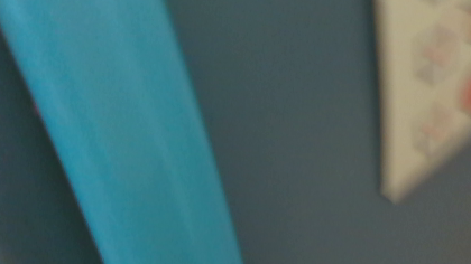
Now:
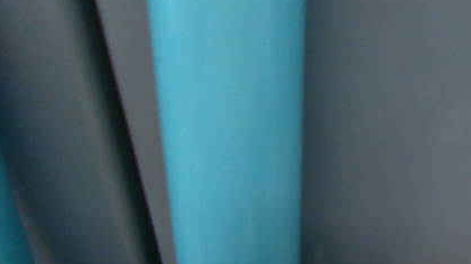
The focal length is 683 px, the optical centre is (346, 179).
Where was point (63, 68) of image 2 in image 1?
out of view
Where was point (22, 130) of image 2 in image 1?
out of view
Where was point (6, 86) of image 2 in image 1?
out of view
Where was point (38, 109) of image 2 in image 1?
out of view
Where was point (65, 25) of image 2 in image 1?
out of view
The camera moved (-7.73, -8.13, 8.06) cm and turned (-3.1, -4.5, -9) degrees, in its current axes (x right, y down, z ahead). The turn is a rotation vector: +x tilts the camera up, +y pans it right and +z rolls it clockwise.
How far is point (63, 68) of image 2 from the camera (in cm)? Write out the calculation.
Same point in image 1: out of view, so can't triangulate
Depth: about 13.0 cm
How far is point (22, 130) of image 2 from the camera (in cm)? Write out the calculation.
Same point in image 1: out of view, so can't triangulate
Depth: about 13.7 cm
